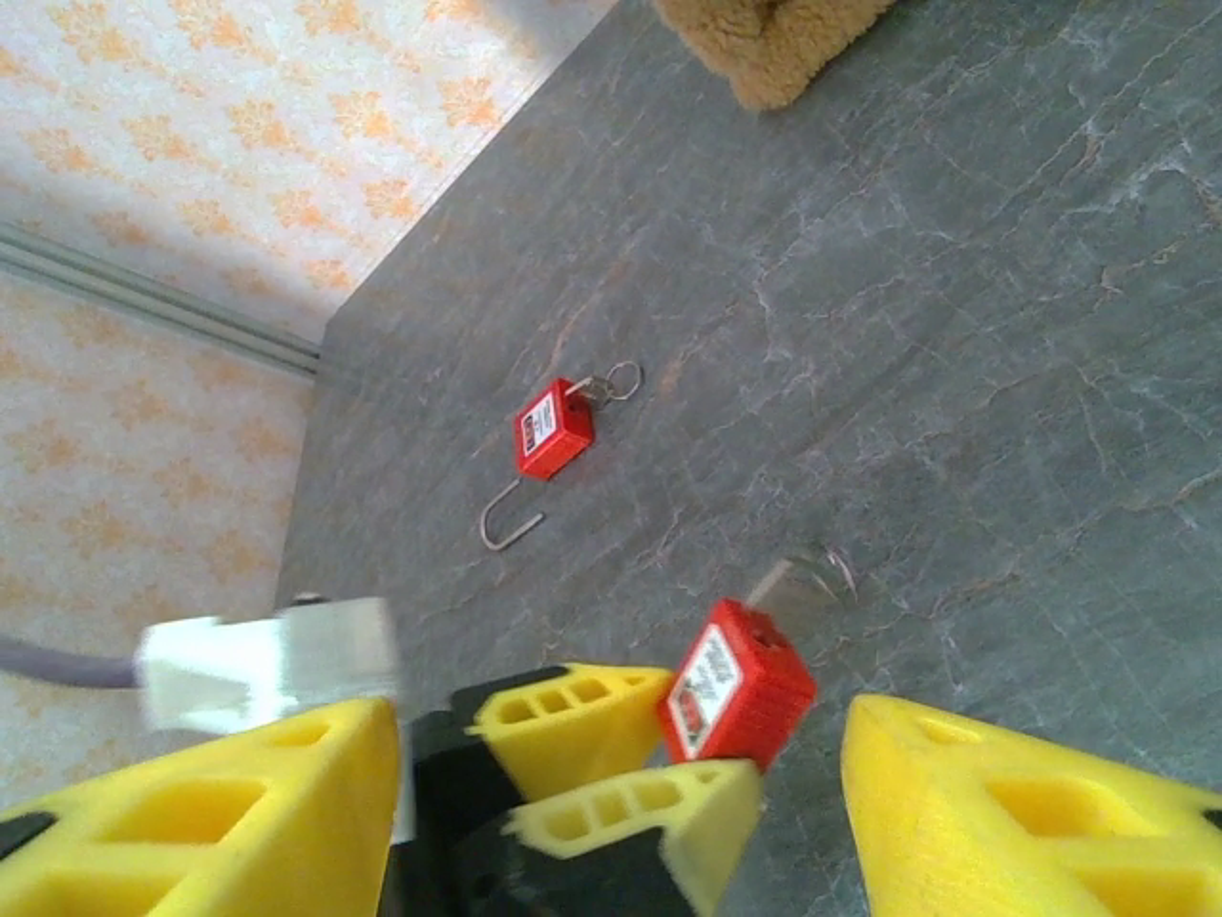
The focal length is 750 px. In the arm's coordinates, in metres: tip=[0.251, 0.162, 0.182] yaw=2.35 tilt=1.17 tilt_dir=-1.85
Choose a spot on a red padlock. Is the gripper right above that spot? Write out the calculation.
Red padlock: at (745, 688)
Where the gripper would land: (1115, 785)
Gap right in the picture ≈ -0.057 m
Gap up in the picture ≈ 0.024 m
Picture right, in the arm's axes = (cos(yaw), sin(yaw)) = (cos(2.35), sin(2.35)) = (-0.703, 0.711)
Picture up, in the arm's axes = (-sin(yaw), cos(yaw)) = (-0.711, -0.703)
Move = gap right * picture right + gap up * picture up = -0.057 * (-0.703, 0.711) + 0.024 * (-0.711, -0.703) = (0.023, -0.057) m
Target = tip + move = (0.251, 0.162) + (0.023, -0.057) = (0.274, 0.105) m
Distance to move = sqrt(0.023^2 + (-0.057)^2) = 0.061 m
Lined up (within 0.02 m)? 0.061 >= 0.02, so no
